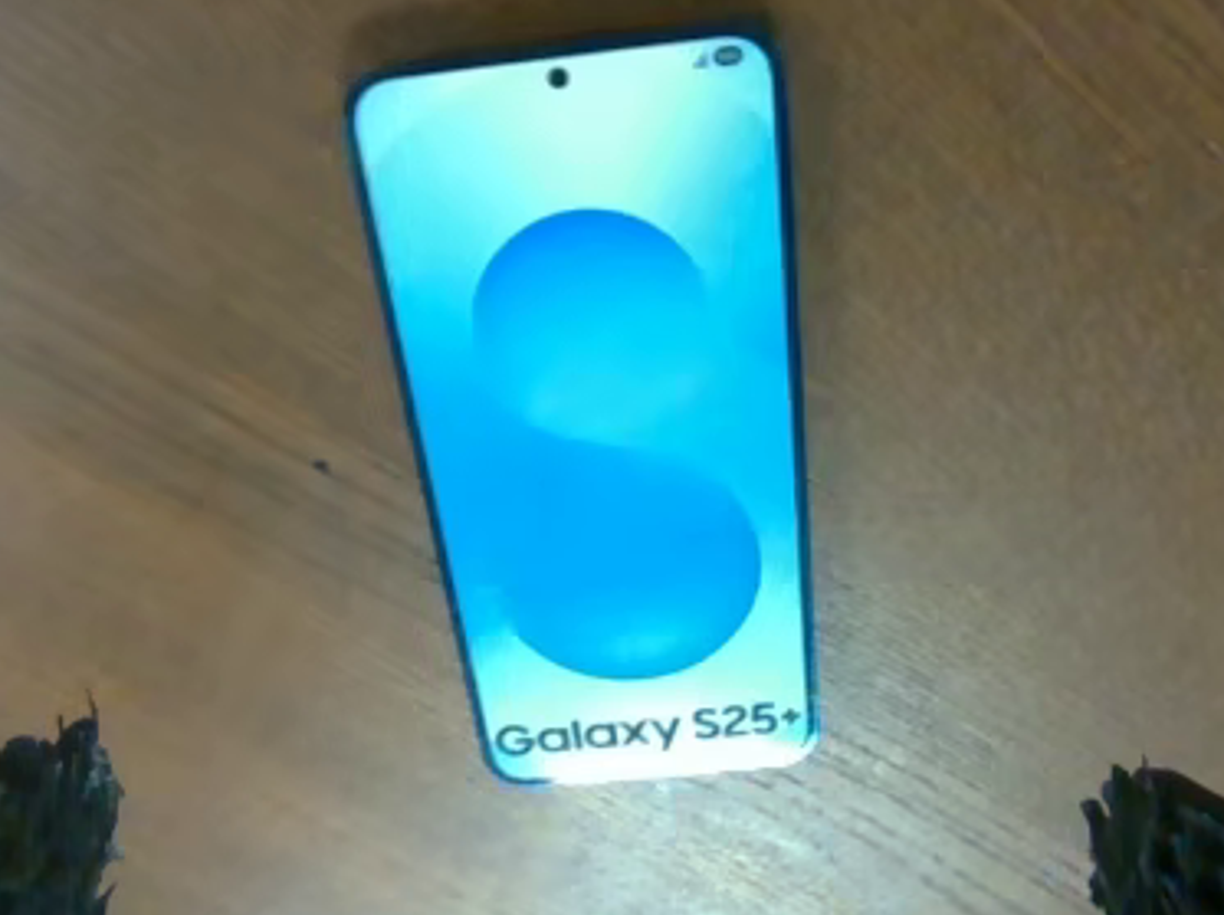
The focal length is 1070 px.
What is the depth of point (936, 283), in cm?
20.8
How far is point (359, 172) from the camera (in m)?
0.188
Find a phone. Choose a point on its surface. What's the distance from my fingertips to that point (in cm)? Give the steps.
Where the fingertips would meet: at (615, 819), depth ~ 9.5 cm
Phone: at (575, 165), depth ~ 18.8 cm
Forward = object depth - fingertip depth = 18.8 - 9.5 = 9.3 cm
Right of the fingertips ~ -0.8 cm
Down from the fingertips ~ -8.2 cm
Total distance = sqrt(forward**2 + right**2 + down**2) = sqrt(9.3**2 + (-0.8)**2 + (-8.2)**2) = 12.4 cm
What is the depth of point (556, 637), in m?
0.229
